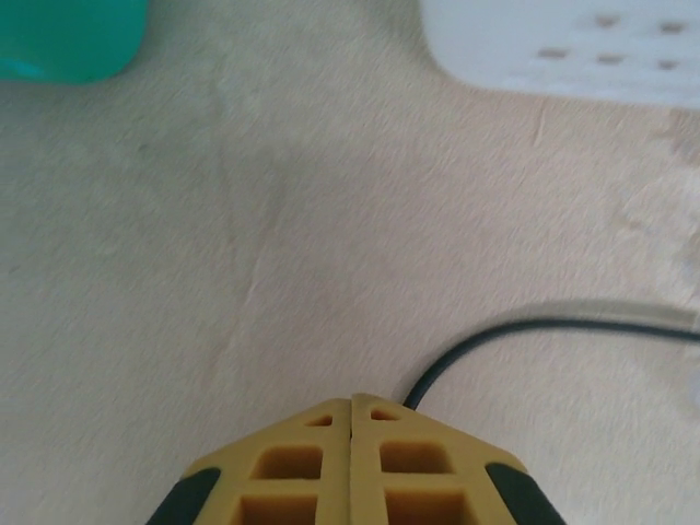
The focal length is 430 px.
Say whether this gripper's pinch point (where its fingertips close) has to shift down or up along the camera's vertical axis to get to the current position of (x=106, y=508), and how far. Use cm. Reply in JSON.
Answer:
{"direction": "down", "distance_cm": 2.6}

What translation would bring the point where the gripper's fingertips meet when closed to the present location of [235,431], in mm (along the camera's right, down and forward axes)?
(-28, 8, 10)

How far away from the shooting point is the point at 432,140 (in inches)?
4.42

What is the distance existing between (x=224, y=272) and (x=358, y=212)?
3.7cm

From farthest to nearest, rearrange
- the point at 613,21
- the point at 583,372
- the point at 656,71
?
the point at 583,372 → the point at 656,71 → the point at 613,21

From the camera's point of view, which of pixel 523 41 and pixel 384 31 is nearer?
pixel 523 41

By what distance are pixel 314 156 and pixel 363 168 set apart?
13 millimetres

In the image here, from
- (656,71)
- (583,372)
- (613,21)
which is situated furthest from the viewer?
(583,372)

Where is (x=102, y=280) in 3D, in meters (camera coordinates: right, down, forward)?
(-0.062, 0.005, 0.107)

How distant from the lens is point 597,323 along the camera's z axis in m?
0.11

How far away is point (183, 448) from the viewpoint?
0.10m

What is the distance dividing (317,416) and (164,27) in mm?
108

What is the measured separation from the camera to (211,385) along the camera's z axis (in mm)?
105

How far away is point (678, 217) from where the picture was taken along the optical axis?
11.1 centimetres

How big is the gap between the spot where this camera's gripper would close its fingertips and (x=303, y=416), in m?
0.02

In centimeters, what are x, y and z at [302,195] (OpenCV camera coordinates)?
(-1.1, -1.7, 11.0)

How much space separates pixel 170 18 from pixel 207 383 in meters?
0.10

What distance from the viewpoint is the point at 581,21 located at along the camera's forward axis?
62 millimetres

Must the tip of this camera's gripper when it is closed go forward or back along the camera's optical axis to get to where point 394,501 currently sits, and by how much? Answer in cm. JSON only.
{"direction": "back", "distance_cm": 3.5}

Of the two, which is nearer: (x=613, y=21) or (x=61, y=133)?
(x=613, y=21)

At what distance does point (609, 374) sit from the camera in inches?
4.20

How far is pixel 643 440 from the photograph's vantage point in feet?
0.34

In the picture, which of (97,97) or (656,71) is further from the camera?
(97,97)

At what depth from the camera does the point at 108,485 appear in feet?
0.34

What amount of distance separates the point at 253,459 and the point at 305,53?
9.9cm

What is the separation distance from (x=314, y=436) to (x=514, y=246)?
7.0 cm

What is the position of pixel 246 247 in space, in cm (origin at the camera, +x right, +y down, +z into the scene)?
(-2.5, -0.3, 10.9)
